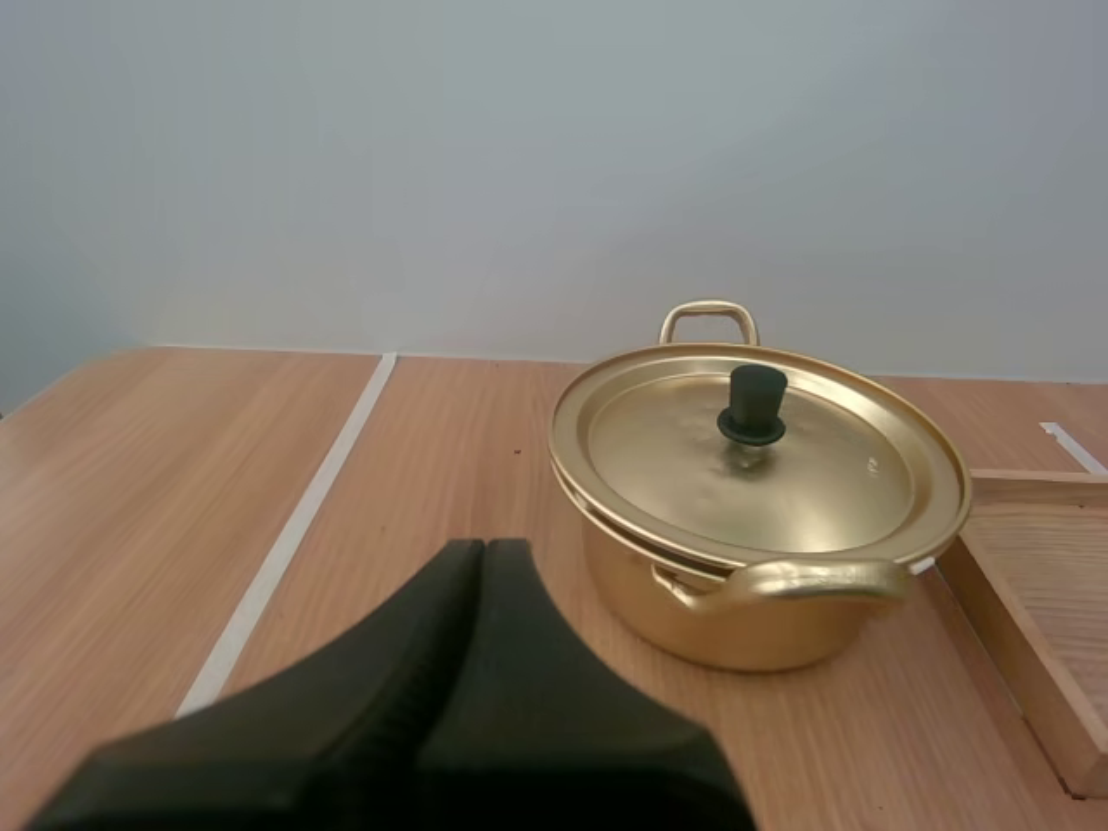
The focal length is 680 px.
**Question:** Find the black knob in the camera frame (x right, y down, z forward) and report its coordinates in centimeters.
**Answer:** (7.7, 0.4, 27.8)

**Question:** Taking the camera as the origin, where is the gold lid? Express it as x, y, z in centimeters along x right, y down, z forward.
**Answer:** (11.8, 2.6, 26.7)

